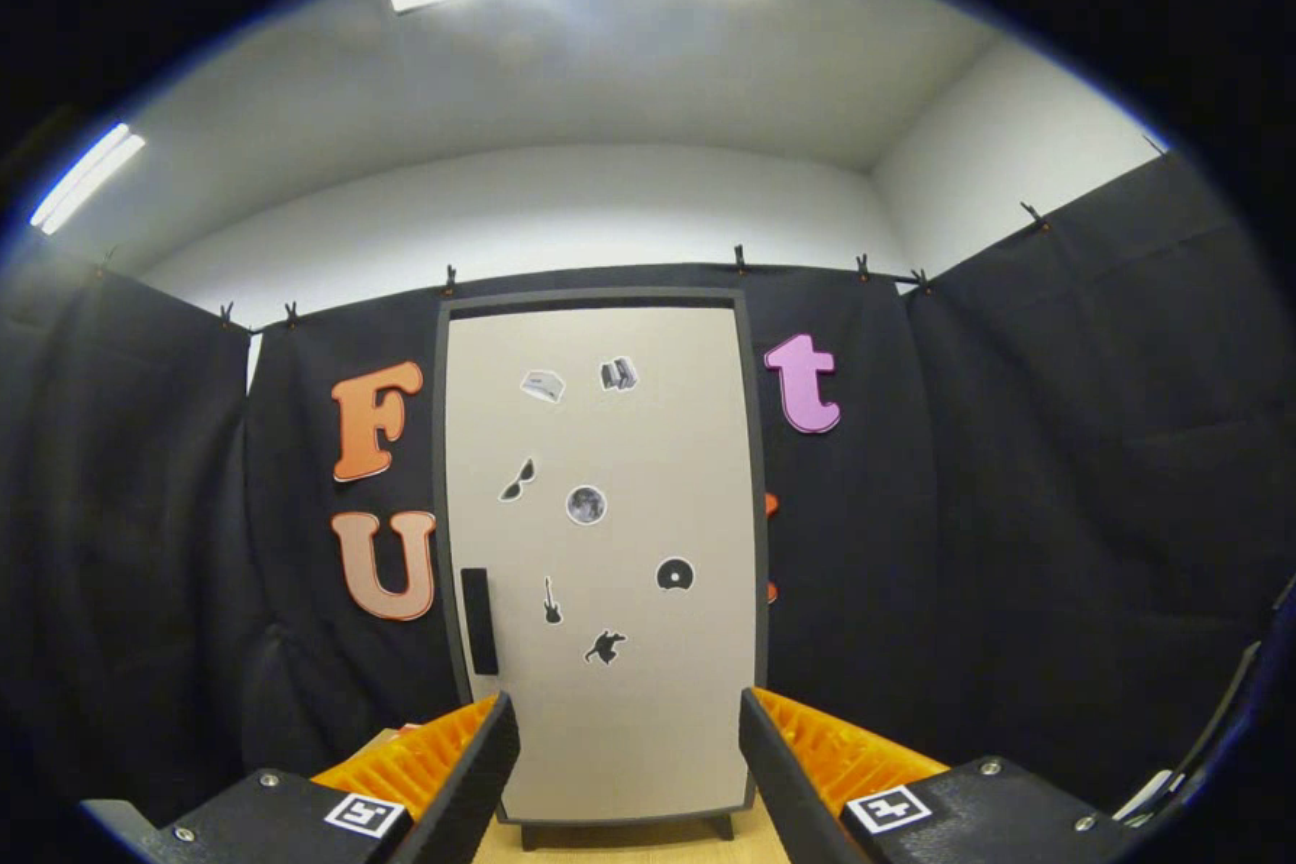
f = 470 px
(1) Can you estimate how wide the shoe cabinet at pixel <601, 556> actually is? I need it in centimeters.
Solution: 36.9 cm, roughly.
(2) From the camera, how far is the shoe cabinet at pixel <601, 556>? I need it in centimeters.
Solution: 50.0 cm, roughly.
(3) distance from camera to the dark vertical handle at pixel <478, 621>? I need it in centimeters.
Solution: About 47.3 cm.
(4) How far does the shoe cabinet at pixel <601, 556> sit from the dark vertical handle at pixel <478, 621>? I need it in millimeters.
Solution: roughly 155 mm
